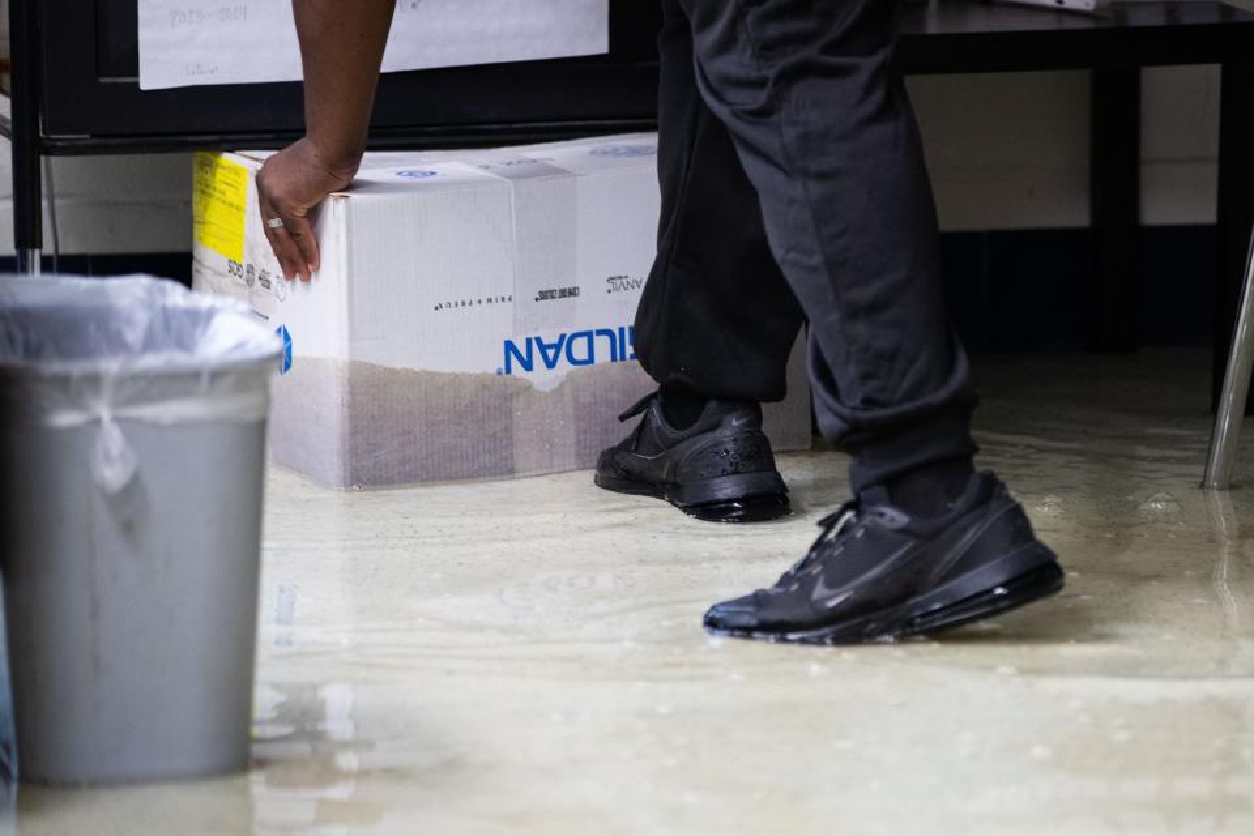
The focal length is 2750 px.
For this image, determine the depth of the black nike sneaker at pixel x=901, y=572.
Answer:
Somewhere near 2.16 m.
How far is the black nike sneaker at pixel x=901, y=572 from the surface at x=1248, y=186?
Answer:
It comes to 1.03 m.
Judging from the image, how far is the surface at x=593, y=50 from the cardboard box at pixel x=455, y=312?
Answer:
~0.37 m
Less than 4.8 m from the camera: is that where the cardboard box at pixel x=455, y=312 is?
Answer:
yes
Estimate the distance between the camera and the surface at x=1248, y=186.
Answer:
It's roughly 3.00 m from the lens.
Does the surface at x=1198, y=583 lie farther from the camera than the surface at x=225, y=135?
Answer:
no
